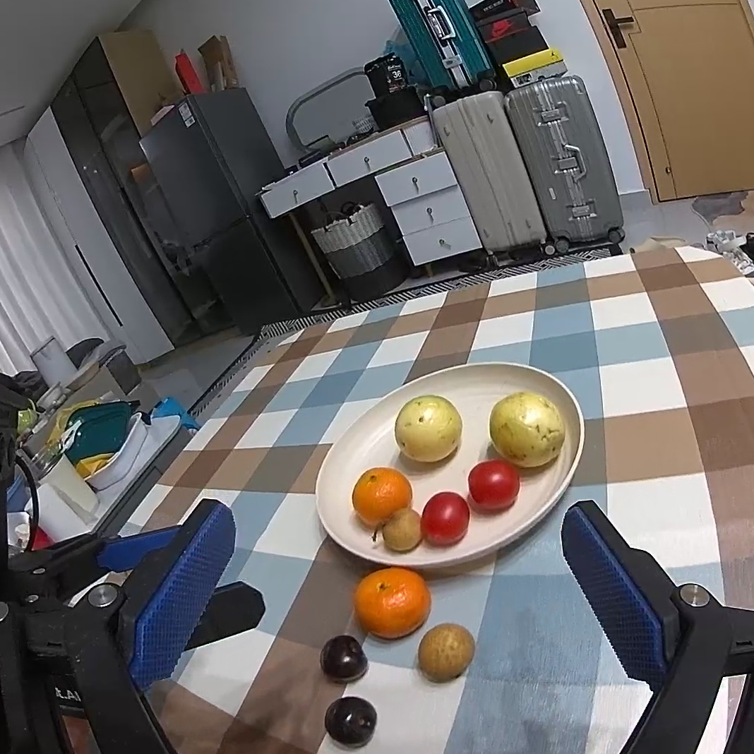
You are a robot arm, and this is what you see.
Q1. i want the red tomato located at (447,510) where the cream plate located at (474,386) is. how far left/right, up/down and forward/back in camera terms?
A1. 3.7 centimetres right / 7.4 centimetres up / 12.2 centimetres forward

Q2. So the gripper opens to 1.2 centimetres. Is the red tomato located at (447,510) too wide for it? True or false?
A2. true

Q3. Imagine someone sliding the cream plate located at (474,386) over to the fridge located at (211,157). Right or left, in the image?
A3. left

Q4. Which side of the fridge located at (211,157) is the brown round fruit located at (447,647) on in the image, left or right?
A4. right

